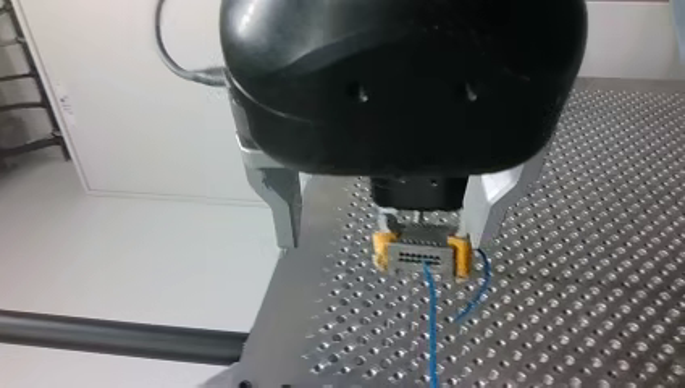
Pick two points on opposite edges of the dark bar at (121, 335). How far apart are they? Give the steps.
Physical size ≈ 2.8 cm
Opposite edges: (120, 354), (123, 322)
Apparent size = √((123 - 120)² + (354 - 322)²) = 32 px
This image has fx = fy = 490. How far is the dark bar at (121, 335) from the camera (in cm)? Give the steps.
Depth = focal length × physical size / apparent size = 490 × 2.8 / 32 = 42.9 cm
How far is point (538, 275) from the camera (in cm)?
45.9
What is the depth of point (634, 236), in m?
0.506
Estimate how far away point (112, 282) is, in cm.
144.8
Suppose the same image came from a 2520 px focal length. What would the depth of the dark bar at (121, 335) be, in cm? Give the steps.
Depth = focal length × physical size / apparent size = 2520 × 2.8 / 32 = 220.5 cm
